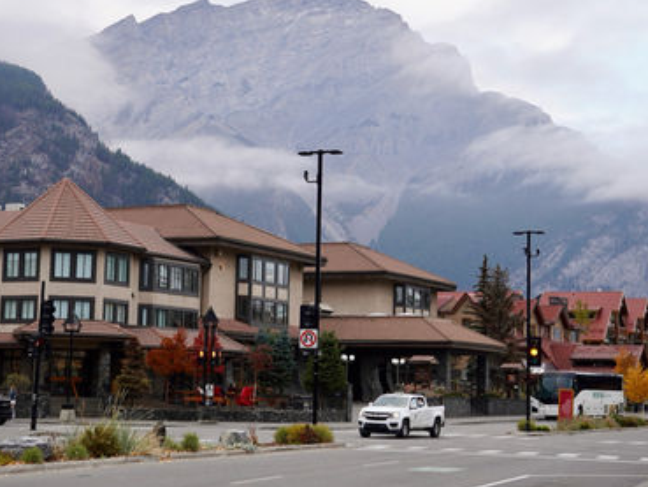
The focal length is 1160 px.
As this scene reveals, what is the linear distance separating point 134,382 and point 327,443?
28.0m

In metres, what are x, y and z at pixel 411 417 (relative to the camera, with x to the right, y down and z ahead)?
(3.34, 6.64, 44.92)

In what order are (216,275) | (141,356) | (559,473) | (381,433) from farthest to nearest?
(216,275) → (141,356) → (381,433) → (559,473)

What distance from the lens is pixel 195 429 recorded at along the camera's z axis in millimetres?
47210

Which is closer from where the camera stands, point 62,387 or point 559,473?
point 559,473

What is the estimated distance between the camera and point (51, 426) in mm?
48004

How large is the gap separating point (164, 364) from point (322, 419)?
10.7 m

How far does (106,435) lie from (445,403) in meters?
47.0

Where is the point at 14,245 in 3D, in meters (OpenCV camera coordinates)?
(-18.29, 0.12, 67.85)

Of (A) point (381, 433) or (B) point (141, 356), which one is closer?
(A) point (381, 433)

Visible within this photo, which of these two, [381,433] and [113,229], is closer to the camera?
[381,433]

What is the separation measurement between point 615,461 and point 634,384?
44141 mm

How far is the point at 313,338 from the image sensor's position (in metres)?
37.7

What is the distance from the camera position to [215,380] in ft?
231

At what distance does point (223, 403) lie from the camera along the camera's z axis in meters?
61.5

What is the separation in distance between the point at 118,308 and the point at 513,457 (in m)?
39.5

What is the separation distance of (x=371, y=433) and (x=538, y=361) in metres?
11.5

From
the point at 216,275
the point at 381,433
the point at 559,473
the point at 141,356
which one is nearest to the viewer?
the point at 559,473

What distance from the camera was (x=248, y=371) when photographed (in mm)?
75016

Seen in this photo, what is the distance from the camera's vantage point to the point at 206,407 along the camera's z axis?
2188 inches

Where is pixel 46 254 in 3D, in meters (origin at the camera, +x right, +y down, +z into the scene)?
(-16.28, 0.63, 67.40)

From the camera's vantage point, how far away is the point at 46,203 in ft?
233

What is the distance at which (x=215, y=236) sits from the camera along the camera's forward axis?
7590 cm
